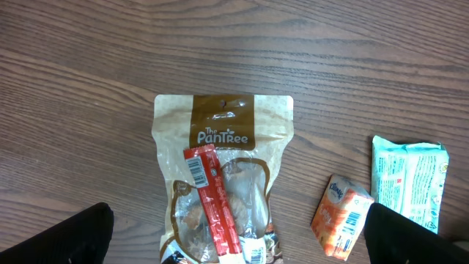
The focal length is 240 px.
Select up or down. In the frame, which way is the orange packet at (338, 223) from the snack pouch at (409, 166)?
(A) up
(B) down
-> (B)
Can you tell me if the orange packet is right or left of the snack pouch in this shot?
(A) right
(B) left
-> (B)
